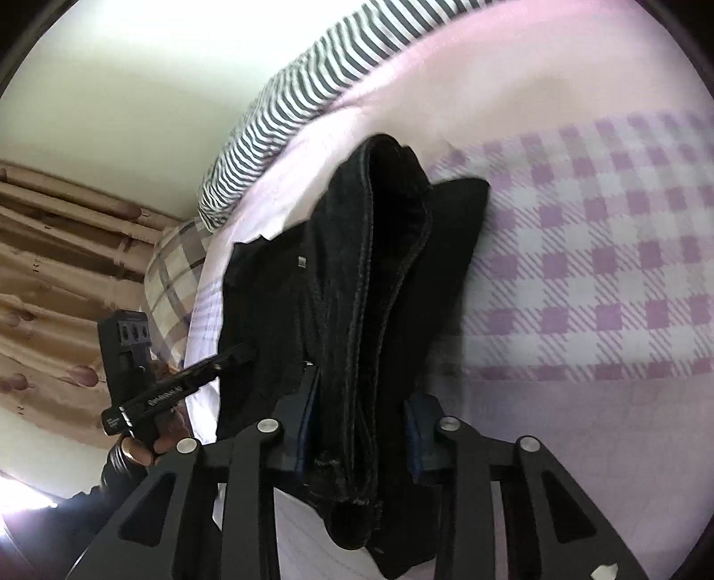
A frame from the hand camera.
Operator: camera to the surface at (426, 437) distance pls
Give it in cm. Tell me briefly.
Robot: The z-distance from the camera to the surface at (426, 437) is 7.5 cm.
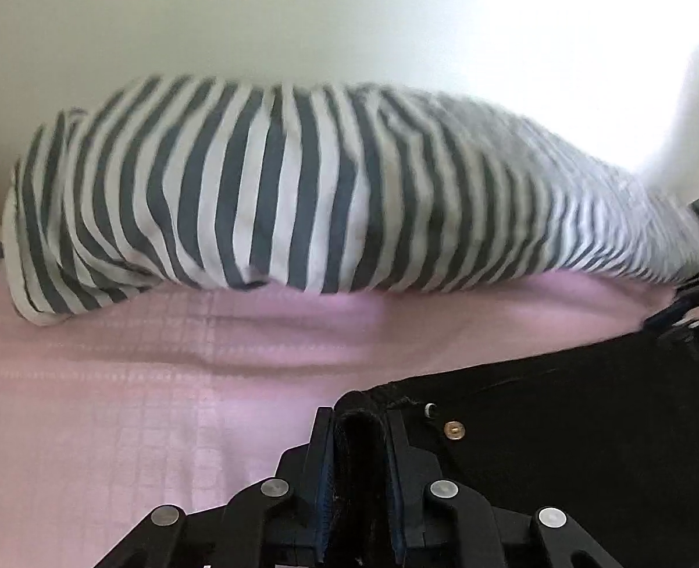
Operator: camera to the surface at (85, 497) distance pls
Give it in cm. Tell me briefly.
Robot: The z-distance from the camera to the surface at (85, 497) is 10.3 cm.
